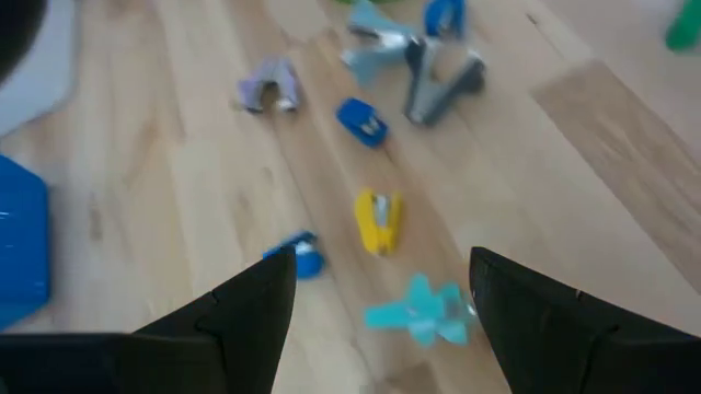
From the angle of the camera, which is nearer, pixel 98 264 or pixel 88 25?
pixel 98 264

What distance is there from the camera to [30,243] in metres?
0.29

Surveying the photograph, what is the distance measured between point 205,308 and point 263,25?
0.32 metres

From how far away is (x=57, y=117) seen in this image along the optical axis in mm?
373

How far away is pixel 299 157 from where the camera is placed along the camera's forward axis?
0.860 feet

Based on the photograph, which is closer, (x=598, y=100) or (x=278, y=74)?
(x=598, y=100)

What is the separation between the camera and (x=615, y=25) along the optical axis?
0.733 feet

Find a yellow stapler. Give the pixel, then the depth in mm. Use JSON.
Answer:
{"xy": [379, 220], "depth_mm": 212}

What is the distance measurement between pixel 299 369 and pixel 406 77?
0.685ft

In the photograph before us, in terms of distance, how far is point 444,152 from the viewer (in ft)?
0.75

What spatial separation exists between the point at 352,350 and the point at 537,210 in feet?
0.44

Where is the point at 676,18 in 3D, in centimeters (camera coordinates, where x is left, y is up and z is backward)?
(-19.0, 10.7, -20.7)

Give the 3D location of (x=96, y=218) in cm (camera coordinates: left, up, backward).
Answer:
(22.1, -1.6, -30.4)

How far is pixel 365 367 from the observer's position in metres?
0.20

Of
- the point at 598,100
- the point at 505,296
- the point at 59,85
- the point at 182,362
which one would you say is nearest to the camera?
the point at 182,362

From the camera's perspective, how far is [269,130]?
27.9cm

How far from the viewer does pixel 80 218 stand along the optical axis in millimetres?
310

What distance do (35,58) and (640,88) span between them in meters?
0.56
